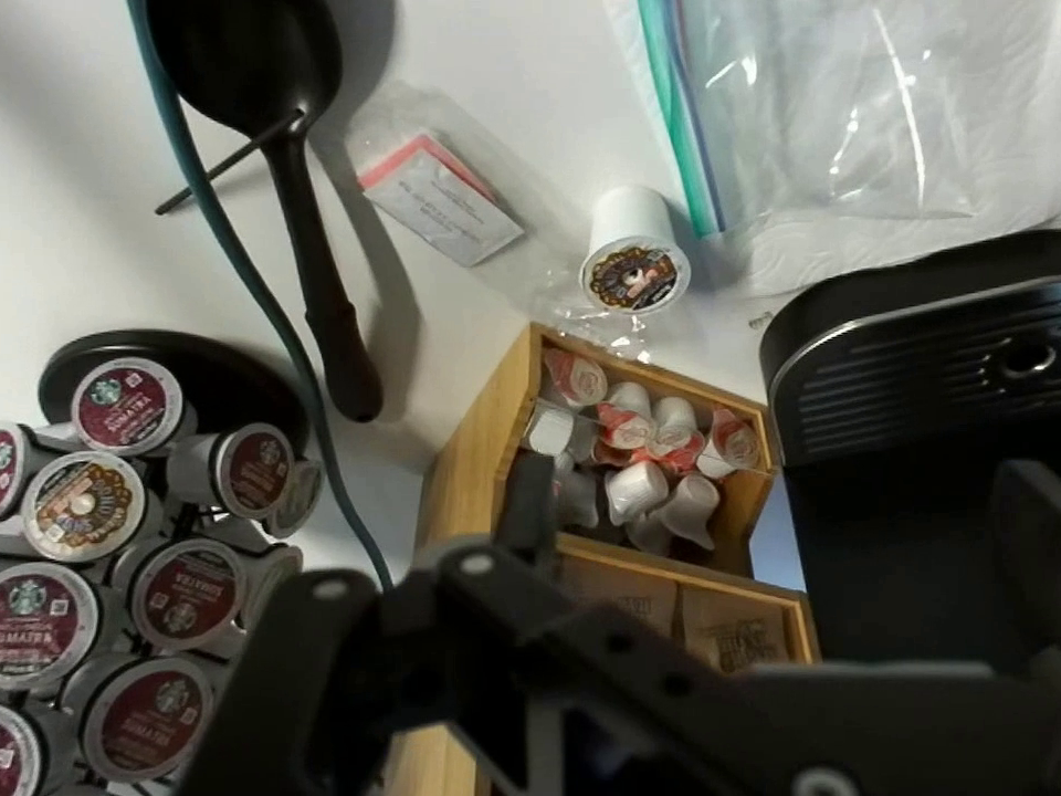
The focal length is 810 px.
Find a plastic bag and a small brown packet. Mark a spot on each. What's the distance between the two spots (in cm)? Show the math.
Plastic bag: pixel (802, 84), depth ≈ 34.1 cm
Small brown packet: pixel (733, 626), depth ≈ 39.9 cm
Gap in the image plane ≈ 24.5 cm
Depth gap = 39.9 − 34.1 = 5.8 cm
Straight-line distance = √(gap in the image plane² + depth gap²) = √(24.5² + 5.8²) = 25.2 cm
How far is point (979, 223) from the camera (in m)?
0.41
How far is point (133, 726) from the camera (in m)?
0.33
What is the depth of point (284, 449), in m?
0.44
